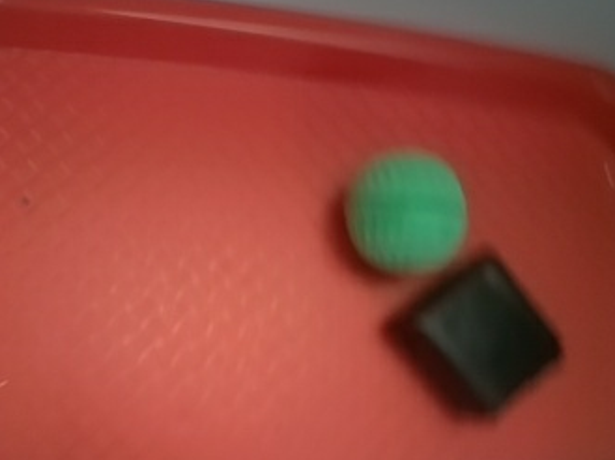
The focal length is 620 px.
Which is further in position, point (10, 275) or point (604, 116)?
point (604, 116)

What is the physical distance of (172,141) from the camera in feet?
0.791

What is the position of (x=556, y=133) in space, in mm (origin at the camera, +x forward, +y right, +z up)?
(292, 109, 42)

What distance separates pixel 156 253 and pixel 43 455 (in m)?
0.085

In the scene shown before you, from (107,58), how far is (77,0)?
0.023 meters

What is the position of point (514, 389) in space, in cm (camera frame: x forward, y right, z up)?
(23.5, 7.8, -5.9)

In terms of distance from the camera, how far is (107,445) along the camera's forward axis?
0.690 feet

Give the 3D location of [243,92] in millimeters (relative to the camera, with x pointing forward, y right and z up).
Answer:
(254, -25, 55)

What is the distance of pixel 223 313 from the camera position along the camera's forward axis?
0.764 feet

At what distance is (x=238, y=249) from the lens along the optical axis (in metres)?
0.240

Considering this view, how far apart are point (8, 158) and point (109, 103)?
0.044m

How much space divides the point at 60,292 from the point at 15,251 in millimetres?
22

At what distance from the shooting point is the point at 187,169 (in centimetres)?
24.1

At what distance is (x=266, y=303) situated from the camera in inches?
9.40

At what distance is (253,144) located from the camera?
0.821ft

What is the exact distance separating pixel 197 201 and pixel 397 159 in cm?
7.6

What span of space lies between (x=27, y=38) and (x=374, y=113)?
5.54 inches

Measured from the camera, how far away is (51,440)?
0.672 feet

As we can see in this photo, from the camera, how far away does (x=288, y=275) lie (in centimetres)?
24.4
